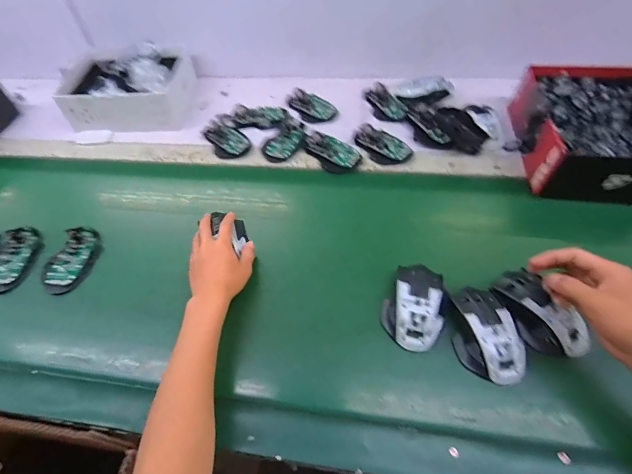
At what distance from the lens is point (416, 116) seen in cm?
70.1

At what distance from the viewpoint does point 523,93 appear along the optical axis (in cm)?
67.7

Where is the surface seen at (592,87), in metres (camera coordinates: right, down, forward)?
(0.471, -0.259, 0.682)

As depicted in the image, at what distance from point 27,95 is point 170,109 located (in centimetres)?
45.0

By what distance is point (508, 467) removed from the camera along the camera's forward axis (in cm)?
39.8

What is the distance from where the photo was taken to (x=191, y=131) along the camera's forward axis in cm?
72.0

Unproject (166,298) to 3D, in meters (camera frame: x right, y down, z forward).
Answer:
(-0.273, 0.110, 0.621)

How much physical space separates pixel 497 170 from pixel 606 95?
9.10 inches

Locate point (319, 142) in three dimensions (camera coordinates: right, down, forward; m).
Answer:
(0.002, -0.174, 0.666)

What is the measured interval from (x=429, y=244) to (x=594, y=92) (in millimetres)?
390

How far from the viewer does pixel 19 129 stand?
0.732 m

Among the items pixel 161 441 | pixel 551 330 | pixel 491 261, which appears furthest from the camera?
pixel 491 261

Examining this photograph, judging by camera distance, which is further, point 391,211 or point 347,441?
point 391,211

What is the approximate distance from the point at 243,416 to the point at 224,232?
0.239 m

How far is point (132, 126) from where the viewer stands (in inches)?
27.90

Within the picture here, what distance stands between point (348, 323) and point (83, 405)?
1.395 feet

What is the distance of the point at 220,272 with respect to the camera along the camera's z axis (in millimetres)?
450

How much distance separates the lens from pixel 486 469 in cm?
39.2

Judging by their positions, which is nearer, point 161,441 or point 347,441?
point 161,441

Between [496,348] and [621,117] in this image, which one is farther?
[621,117]

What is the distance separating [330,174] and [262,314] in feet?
0.907

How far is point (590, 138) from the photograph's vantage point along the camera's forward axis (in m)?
0.661

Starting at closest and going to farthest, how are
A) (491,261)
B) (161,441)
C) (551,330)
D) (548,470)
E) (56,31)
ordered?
(161,441)
(548,470)
(551,330)
(491,261)
(56,31)
